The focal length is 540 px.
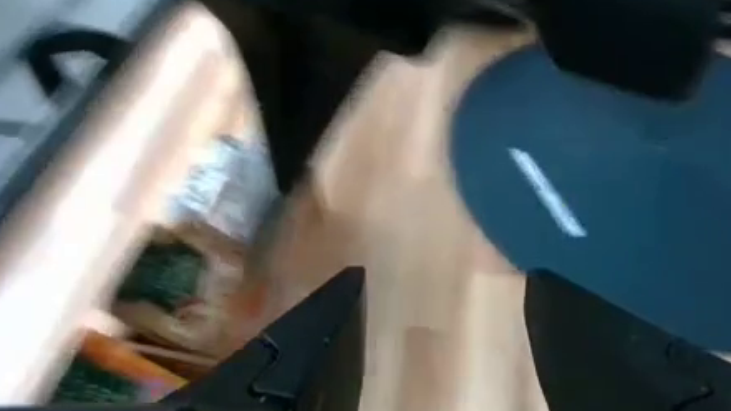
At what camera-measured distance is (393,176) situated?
0.47m

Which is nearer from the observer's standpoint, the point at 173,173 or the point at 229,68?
the point at 173,173

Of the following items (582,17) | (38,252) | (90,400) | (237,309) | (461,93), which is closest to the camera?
(582,17)

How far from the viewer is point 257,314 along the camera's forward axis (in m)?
0.35

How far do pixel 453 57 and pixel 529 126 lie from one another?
0.456 ft

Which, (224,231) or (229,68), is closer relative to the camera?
(224,231)

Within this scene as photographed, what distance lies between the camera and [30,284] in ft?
1.32

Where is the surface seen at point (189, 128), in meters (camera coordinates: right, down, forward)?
(-0.163, -0.072, 0.514)

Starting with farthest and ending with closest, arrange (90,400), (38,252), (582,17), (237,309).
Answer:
(38,252) > (237,309) > (90,400) > (582,17)

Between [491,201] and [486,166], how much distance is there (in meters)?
0.04

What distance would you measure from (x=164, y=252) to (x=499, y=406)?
8.98 inches

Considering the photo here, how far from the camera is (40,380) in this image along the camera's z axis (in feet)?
1.17

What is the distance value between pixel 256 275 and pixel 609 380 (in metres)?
0.30

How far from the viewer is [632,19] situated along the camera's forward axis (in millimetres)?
113

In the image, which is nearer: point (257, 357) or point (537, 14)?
point (257, 357)

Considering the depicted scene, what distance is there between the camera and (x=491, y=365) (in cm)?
35.1

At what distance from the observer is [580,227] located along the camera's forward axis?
0.42 m

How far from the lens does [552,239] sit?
417 mm

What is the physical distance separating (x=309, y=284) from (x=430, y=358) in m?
0.10

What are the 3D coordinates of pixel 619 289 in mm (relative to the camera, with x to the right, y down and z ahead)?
(188, 62, 383)

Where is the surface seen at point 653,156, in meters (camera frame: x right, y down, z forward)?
(0.264, -0.045, 0.471)

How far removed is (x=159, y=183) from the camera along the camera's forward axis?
0.47m

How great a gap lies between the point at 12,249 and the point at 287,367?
0.44 metres
